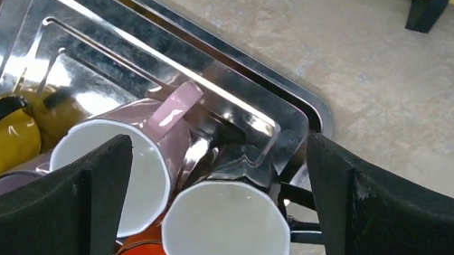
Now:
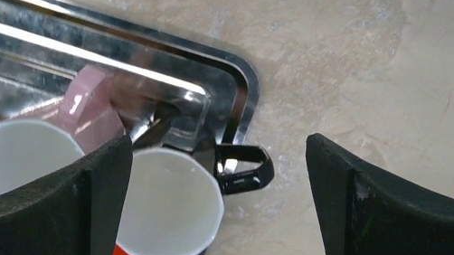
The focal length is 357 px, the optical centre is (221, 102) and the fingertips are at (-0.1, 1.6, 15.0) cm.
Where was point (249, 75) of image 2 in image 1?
[324, 120]
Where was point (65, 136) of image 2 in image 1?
[152, 145]
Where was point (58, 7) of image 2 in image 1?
[155, 10]
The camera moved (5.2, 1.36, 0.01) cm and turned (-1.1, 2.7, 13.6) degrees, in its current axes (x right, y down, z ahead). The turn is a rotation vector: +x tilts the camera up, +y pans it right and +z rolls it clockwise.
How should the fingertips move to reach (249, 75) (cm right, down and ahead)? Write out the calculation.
In image 1: (324, 120)
Lens distortion: small
With the camera's turn undone = (324, 120) rotated by (1.1, -2.7, -13.6) degrees = (307, 91)
Parallax in x = 307 − 249 = 58 px
Pixels from centre = 307 − 221 = 86 px
Depth = (focal length × move right − pixels from centre × move ahead) / parallax = (357 × 5.2 − 86 × 0.01) / 58 = (1856.4 − 0.86) / 58 = 1855.54 / 58 = 32.0 cm
Right of the camera = (x − centre x) × depth / focal length = (249 − 221) × 32.0 / 357 = 2.5 cm
Down from the camera = (y − centre y) × depth / focal length = (75 − 102) × 32.0 / 357 = -2.4 cm
Offset = (right, down, depth) − fingertips = (2.5, -2.4, 32.0) − (-0.1, 1.6, 15.0) = (2.6, -4.0, 17.0) cm
Between the fingers? no
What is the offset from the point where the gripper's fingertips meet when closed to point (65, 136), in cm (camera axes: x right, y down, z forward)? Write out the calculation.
In image 1: (152, 145)
Lens distortion: small
With the camera's turn undone = (152, 145) rotated by (1.1, -2.7, -13.6) degrees = (146, 156)
Parallax in x = 146 − 65 = 81 px
Pixels from centre = 146 − 221 = -75 px
Depth = (focal length × move right − pixels from centre × move ahead) / parallax = (357 × 5.2 − (-75) × 0.01) / 81 = (1856.4 − (-0.75)) / 81 = 1857.15 / 81 = 22.9 cm
Right of the camera = (x − centre x) × depth / focal length = (65 − 221) × 22.9 / 357 = -10.0 cm
Down from the camera = (y − centre y) × depth / focal length = (136 − 102) × 22.9 / 357 = 2.2 cm
Offset = (right, down, depth) − fingertips = (-10.0, 2.2, 22.9) − (-0.1, 1.6, 15.0) = (-9.9, 0.6, 7.9) cm
Between the fingers? no
